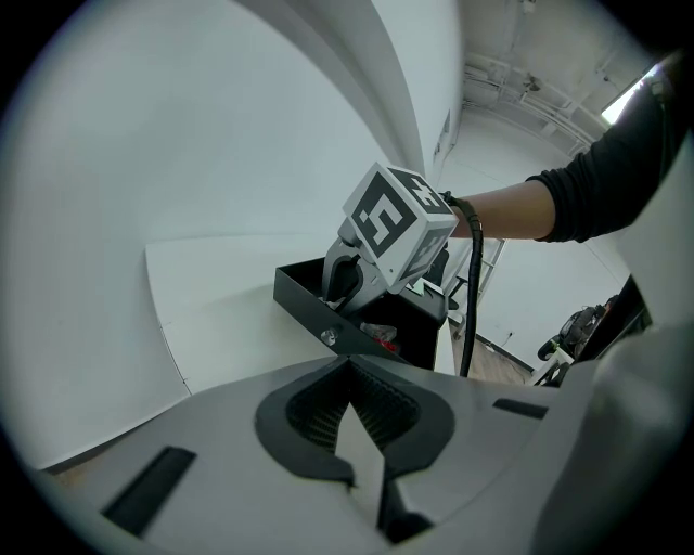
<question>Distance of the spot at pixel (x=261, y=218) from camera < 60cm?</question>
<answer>Yes.</answer>
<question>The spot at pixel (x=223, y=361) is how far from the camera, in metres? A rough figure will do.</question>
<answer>Roughly 0.13m from the viewpoint.</answer>
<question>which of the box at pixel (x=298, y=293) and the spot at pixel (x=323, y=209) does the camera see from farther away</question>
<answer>The spot at pixel (x=323, y=209) is the more distant one.</answer>
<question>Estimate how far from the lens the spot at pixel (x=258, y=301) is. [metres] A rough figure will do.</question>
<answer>I'd estimate 0.23m.</answer>
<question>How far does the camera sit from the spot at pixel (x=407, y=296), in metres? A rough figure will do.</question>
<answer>Close to 0.27m.</answer>
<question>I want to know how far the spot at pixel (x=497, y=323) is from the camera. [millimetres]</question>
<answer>The camera is 1888mm from the spot at pixel (x=497, y=323).</answer>
